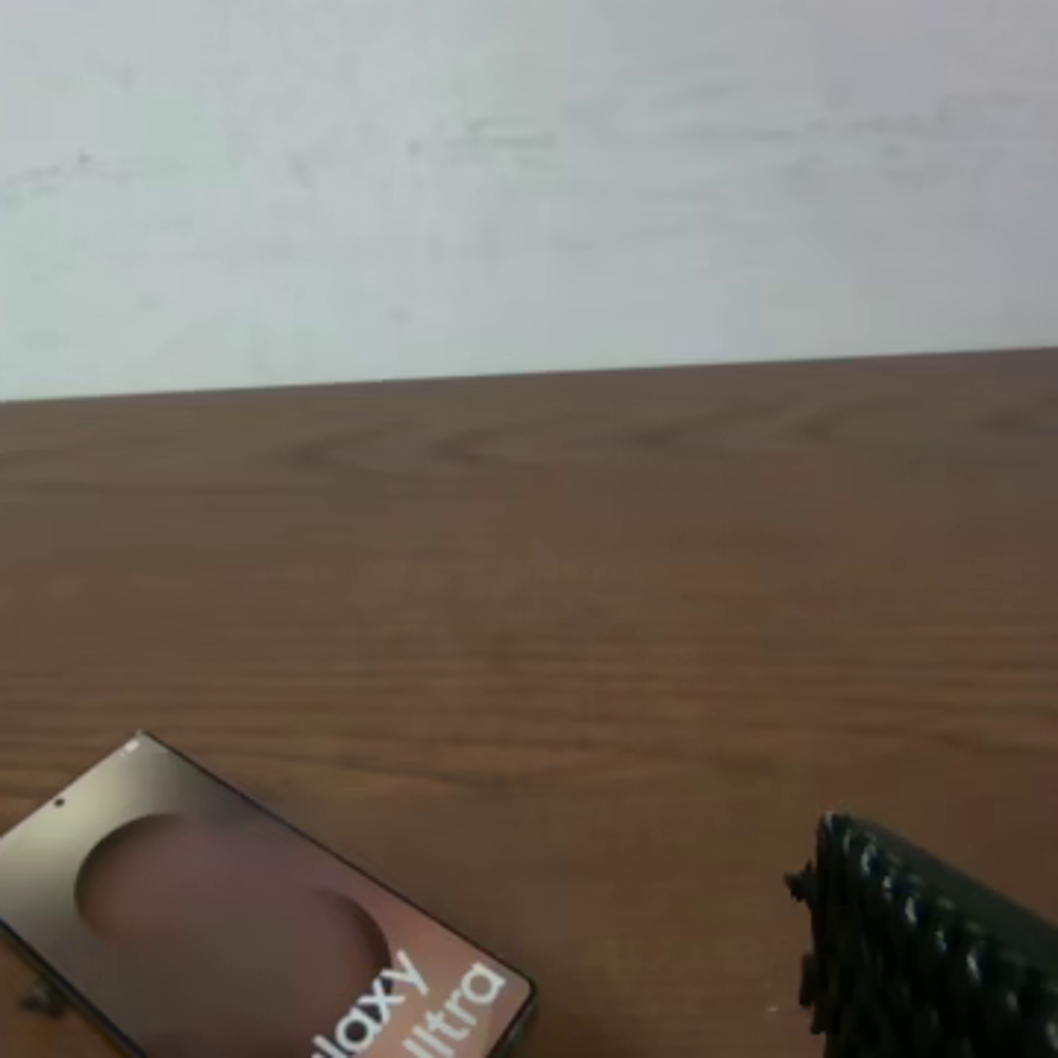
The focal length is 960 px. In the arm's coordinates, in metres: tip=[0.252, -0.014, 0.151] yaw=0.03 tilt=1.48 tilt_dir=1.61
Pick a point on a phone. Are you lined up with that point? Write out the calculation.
Phone: at (227, 944)
Spot straight below the gripper: below the picture
Gap right in the picture ≈ -0.051 m
Gap up in the picture ≈ 0.105 m
Picture right, in the arm's axes = (cos(yaw), sin(yaw)) = (cos(0.03), sin(0.03)) = (1.000, 0.030)
Picture up, in the arm's axes = (-sin(yaw), cos(yaw)) = (-0.030, 1.000)
Move = gap right · picture right + gap up · picture up = -0.051 · (1.000, 0.030) + 0.105 · (-0.030, 1.000) = (-0.054, 0.103) m
Goal = tip + move = (0.252, -0.014) + (-0.054, 0.103) = (0.198, 0.089) m
Length of the move = √((-0.054)² + 0.103²) = 0.116 m
Lined up (within 0.02 m)? 0.116 ≥ 0.02, so no
